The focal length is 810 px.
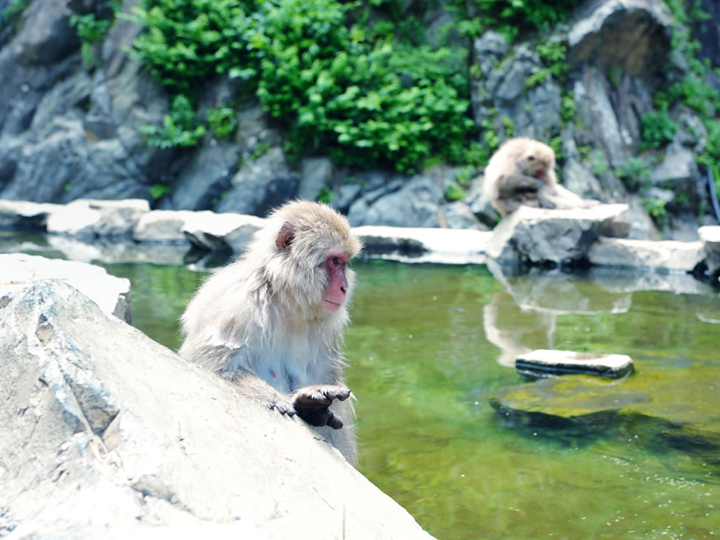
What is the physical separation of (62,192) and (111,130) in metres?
1.50

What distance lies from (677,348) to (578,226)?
13.0 ft

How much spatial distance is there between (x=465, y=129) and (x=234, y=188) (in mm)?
4240

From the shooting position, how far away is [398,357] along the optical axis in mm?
6148

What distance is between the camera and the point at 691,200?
536 inches

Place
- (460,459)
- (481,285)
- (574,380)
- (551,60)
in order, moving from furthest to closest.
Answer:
1. (551,60)
2. (481,285)
3. (574,380)
4. (460,459)

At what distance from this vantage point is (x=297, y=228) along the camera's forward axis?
302 centimetres

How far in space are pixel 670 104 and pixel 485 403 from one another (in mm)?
11142

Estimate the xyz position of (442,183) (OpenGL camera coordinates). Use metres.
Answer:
(1.42, 1.49, -13.92)

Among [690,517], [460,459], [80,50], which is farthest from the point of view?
[80,50]

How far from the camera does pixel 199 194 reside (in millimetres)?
14591

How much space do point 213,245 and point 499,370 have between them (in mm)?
6425

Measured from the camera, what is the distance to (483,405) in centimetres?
503

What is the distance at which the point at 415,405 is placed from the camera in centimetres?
508

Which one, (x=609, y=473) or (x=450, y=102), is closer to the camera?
(x=609, y=473)

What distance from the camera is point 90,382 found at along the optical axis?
194cm

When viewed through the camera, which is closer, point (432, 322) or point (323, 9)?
point (432, 322)

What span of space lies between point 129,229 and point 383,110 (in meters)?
4.79

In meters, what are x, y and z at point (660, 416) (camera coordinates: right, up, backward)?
(1.74, -0.84, -4.64)

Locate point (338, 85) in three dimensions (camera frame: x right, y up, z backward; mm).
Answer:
(-384, 3299, -14440)

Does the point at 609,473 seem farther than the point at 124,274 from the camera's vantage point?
No

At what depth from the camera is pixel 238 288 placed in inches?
118

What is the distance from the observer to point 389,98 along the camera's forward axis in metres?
14.1
